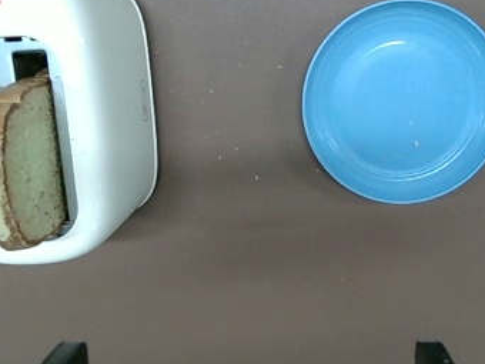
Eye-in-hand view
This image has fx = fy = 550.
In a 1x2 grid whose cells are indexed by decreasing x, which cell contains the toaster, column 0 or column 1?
column 1
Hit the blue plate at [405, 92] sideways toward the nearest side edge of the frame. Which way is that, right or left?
right
